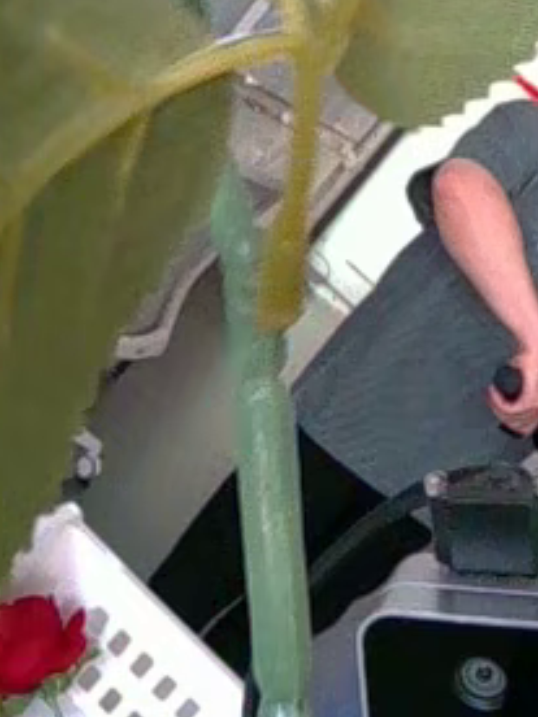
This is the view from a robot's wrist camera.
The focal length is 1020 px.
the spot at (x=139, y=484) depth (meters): 3.355
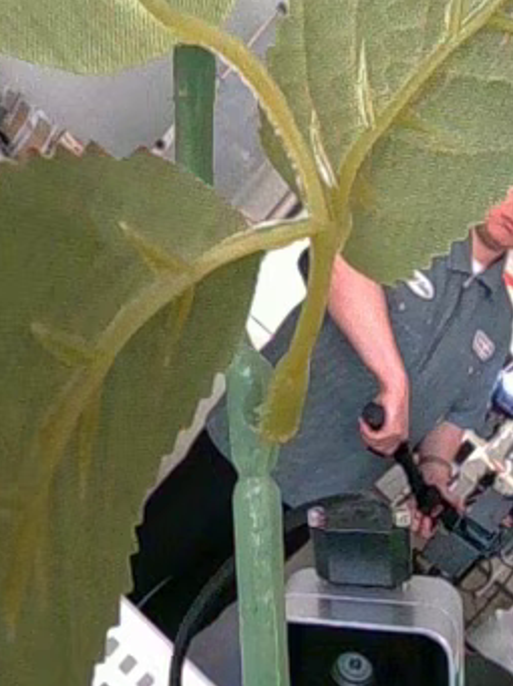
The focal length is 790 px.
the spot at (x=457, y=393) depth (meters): 1.669
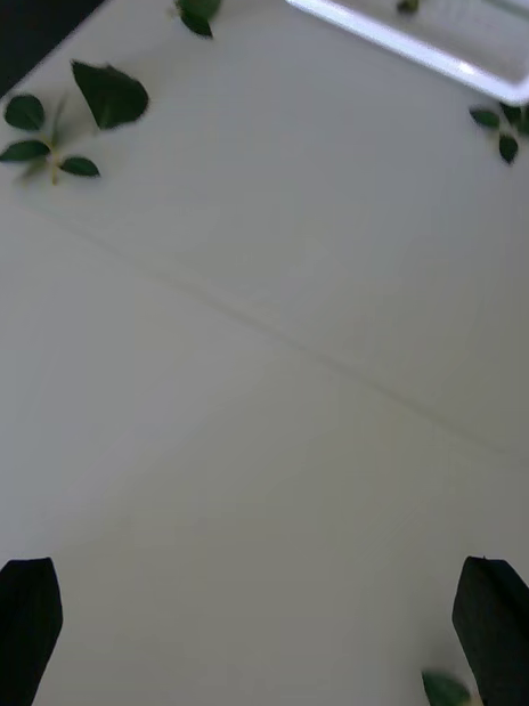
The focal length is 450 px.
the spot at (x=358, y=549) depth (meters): 0.383
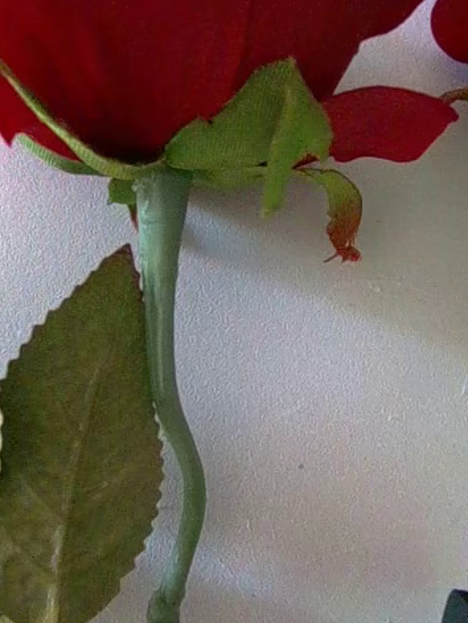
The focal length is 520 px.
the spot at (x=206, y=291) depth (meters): 0.116
